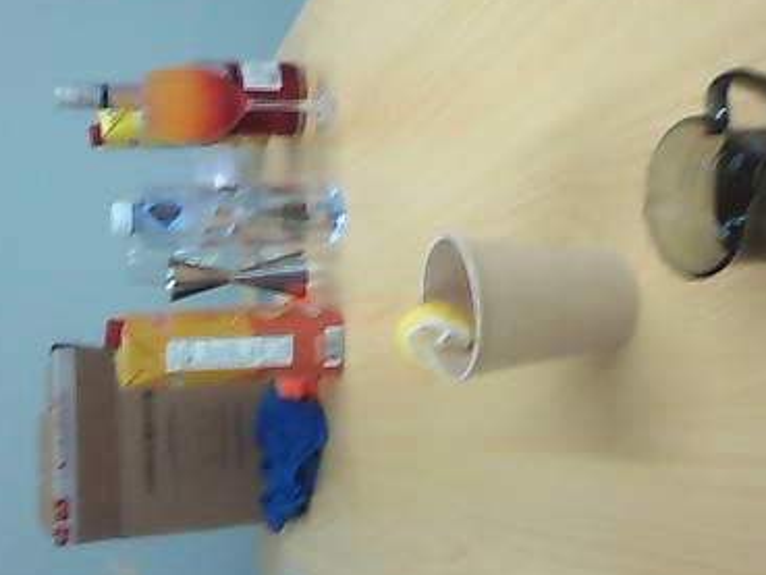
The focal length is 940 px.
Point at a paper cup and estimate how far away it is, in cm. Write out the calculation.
Pixel: (540, 304)
Opposite edges: (530, 245), (530, 362)
Apparent span = 362 − 245 = 117 px
True span ≈ 5.8 cm
Depth = focal length × true span ÷ apparent span = 940 × 5.8 ÷ 117 = 46.6 cm
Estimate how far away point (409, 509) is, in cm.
80.7
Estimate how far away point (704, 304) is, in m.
0.44
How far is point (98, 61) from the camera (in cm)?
217.9
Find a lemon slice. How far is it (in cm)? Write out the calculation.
Pixel: (434, 329)
Opposite edges: (435, 302), (435, 370)
Apparent span = 370 − 302 = 68 px
True span ≈ 3.7 cm
Depth = focal length × true span ÷ apparent span = 940 × 3.7 ÷ 68 = 51.1 cm
